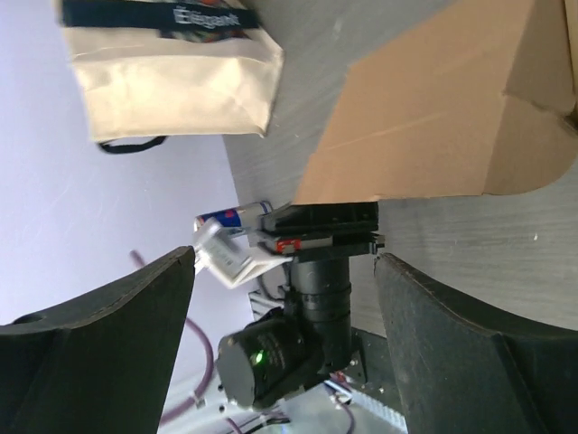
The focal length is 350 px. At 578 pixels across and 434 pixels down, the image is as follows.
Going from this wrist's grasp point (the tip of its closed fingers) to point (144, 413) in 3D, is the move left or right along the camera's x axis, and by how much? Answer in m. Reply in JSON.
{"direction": "left", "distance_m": 0.039}

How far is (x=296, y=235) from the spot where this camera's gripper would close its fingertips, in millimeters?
132

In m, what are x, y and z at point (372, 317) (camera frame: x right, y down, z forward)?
(0.107, 0.131, 0.459)

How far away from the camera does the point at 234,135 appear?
0.707 metres

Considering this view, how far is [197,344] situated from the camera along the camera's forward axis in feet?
2.584

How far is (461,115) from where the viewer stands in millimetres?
175

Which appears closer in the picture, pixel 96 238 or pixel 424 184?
pixel 424 184

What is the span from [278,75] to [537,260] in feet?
1.309

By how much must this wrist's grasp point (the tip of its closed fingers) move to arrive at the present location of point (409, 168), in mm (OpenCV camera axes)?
(68, -44, 42)

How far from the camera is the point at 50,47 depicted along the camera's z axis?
0.679 meters

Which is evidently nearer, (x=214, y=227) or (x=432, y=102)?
(x=432, y=102)

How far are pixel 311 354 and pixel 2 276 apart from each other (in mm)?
626

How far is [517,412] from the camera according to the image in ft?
0.205

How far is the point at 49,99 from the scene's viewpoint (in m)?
0.674

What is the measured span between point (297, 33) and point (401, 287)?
1.409 feet

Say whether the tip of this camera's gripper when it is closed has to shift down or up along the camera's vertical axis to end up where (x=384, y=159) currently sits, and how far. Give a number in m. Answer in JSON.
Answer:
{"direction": "up", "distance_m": 0.053}

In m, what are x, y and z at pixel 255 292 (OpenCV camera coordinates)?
(-0.083, 0.179, 0.835)

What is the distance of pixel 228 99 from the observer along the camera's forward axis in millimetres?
527

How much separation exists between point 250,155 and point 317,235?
41.0 cm

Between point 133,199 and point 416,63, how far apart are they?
65.6cm

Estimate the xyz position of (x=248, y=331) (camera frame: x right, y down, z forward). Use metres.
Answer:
(-0.032, 0.089, 0.276)

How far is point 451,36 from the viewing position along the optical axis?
0.208 meters

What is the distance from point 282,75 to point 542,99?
39.4 cm

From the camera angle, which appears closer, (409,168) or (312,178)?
(409,168)

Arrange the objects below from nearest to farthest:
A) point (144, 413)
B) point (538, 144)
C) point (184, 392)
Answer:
1. point (144, 413)
2. point (538, 144)
3. point (184, 392)

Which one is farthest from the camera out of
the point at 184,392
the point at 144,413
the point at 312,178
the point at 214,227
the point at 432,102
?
the point at 184,392

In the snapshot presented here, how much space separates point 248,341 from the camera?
26.5 centimetres
